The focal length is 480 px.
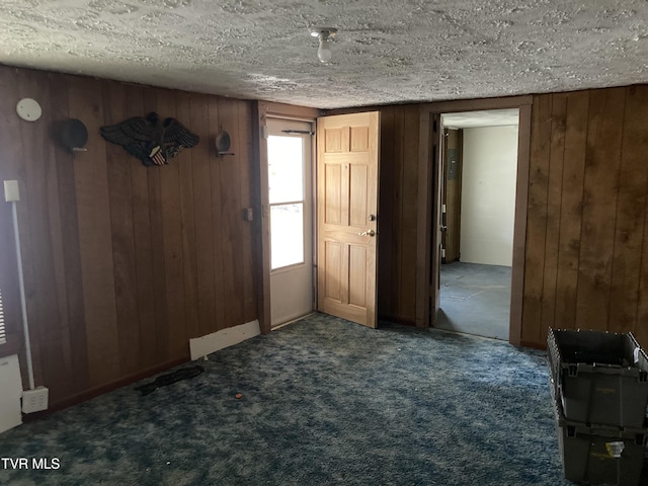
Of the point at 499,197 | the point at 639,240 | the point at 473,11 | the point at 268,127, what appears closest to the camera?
the point at 473,11

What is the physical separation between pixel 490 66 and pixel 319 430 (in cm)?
237

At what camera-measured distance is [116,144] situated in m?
3.30

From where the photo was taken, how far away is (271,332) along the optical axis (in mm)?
4617

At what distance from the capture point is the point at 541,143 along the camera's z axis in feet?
13.0

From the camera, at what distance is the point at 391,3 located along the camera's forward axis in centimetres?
168

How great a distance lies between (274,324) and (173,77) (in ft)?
8.43

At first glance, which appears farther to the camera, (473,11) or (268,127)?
(268,127)

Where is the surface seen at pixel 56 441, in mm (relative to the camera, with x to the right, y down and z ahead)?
(-1536, 1141, 2766)

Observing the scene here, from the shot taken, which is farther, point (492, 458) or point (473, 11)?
point (492, 458)

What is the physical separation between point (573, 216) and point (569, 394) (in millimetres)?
1944

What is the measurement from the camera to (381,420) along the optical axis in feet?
9.86

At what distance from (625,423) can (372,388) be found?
1583 mm

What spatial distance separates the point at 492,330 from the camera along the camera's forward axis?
15.2ft

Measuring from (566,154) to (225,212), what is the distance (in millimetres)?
2838

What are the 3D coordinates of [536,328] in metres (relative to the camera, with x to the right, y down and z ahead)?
(1.83, 0.74, 4.16)

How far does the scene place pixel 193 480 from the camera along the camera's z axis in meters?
2.44

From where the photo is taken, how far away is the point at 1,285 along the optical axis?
2818 millimetres

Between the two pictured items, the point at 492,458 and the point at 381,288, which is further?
the point at 381,288

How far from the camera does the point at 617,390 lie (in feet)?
7.64

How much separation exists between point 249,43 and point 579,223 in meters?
3.00

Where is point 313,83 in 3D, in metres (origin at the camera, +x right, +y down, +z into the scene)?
(-0.08, -1.13, 3.42)

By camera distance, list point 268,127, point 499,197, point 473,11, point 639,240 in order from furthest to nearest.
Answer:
point 499,197 > point 268,127 > point 639,240 > point 473,11
